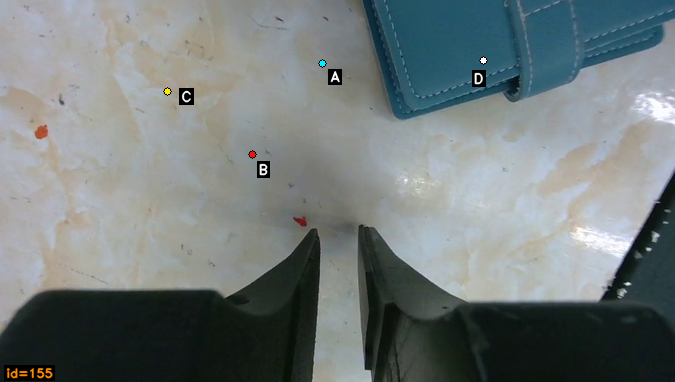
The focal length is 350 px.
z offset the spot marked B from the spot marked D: 3.2 cm
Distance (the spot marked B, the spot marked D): 9.8 cm
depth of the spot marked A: 14.1 cm
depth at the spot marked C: 14.5 cm
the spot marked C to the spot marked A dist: 6.7 cm
